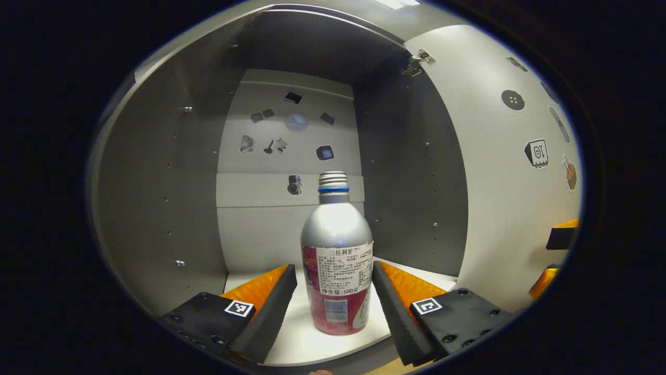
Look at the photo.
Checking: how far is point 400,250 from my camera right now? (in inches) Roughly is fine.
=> About 13 in from the camera.
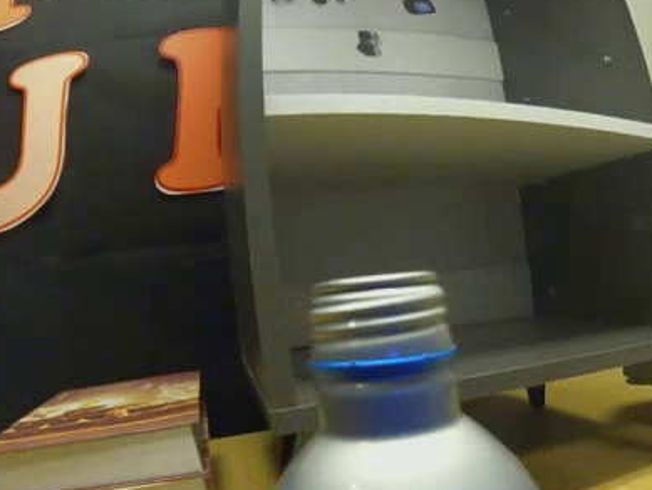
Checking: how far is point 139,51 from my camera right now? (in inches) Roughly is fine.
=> About 30 in from the camera.
